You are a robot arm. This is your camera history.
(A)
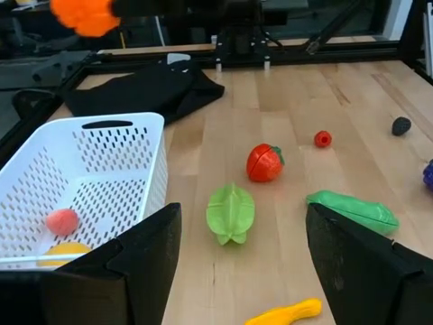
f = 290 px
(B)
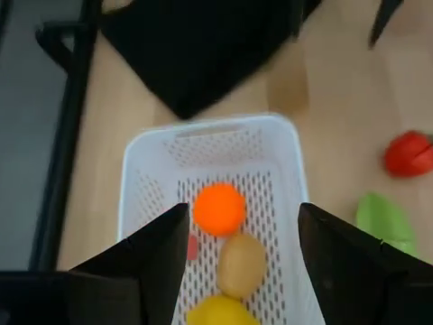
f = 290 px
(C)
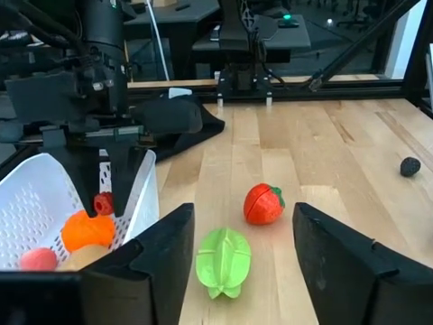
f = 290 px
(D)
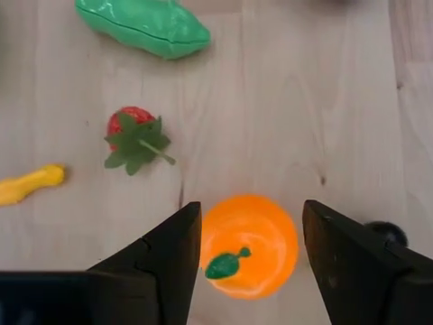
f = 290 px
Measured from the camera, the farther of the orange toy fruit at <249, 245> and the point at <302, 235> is the orange toy fruit at <249, 245>.
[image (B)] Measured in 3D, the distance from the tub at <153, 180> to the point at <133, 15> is 255 mm.
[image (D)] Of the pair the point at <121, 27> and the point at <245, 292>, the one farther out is the point at <121, 27>.
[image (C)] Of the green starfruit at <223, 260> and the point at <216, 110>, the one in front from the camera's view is the green starfruit at <223, 260>.
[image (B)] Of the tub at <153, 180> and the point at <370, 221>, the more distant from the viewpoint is the tub at <153, 180>.
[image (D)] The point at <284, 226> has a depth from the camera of 138 mm.
